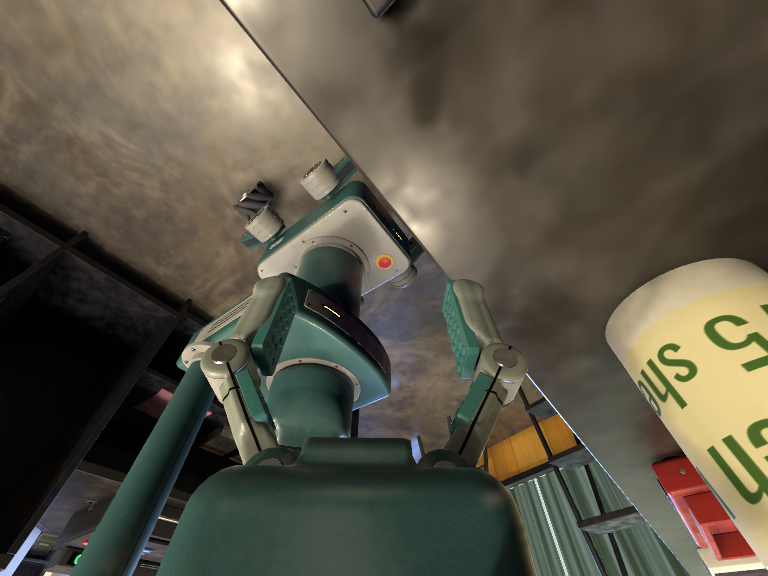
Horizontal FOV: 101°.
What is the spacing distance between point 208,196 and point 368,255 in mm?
781

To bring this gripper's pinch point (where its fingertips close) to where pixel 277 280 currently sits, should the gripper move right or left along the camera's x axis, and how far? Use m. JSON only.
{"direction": "left", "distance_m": 0.033}

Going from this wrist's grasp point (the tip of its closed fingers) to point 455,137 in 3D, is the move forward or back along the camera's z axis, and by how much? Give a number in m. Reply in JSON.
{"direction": "forward", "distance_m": 0.052}

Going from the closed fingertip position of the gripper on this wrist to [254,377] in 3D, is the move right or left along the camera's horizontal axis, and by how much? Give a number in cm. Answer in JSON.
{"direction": "left", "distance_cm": 3.3}

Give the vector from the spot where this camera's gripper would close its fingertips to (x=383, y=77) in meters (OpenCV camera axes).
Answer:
(0.005, -0.108, 0.035)

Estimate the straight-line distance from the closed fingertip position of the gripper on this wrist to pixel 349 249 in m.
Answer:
0.71

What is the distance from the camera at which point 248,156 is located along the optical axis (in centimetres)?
112.6

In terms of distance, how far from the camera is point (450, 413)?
7.305ft

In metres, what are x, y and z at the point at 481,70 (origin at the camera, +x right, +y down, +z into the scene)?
(0.047, -0.105, 0.153)

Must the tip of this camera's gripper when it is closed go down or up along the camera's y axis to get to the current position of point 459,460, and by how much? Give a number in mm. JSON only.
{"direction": "down", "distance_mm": 32}

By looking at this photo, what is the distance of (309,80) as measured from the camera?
156 mm

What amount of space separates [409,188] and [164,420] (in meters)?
0.44

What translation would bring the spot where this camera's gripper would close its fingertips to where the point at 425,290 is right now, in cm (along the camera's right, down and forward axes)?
(20.3, 0.7, 139.7)

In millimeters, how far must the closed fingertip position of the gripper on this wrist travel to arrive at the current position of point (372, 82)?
112

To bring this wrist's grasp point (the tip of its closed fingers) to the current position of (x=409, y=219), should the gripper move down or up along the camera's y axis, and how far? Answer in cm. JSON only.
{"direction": "up", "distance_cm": 4.9}

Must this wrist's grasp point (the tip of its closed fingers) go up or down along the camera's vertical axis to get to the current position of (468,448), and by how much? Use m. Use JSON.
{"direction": "down", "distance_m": 0.032}

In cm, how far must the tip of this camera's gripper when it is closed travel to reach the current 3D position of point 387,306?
146.5

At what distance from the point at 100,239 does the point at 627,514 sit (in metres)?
2.38

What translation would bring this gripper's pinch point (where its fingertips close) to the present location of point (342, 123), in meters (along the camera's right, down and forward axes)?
(-0.017, -0.092, 0.048)

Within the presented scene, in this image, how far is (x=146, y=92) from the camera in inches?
39.48
